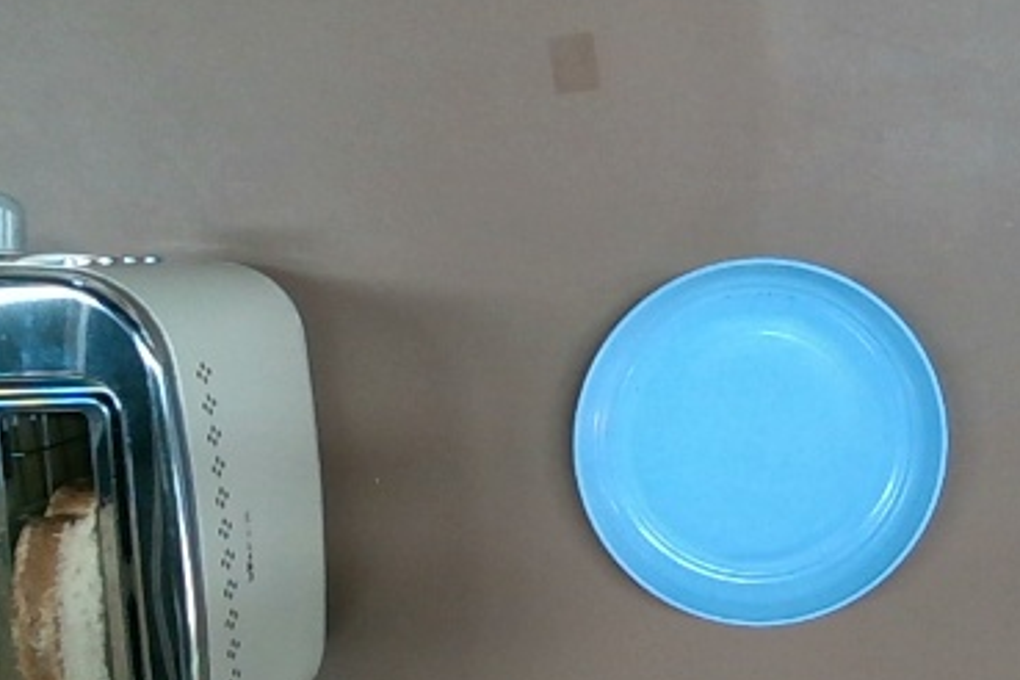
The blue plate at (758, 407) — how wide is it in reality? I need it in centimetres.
Probably around 20 centimetres.
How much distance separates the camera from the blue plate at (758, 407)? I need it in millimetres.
It's about 581 millimetres away.
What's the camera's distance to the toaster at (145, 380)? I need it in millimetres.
Around 408 millimetres.
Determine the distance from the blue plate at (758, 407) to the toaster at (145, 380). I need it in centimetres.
That's roughly 31 centimetres.
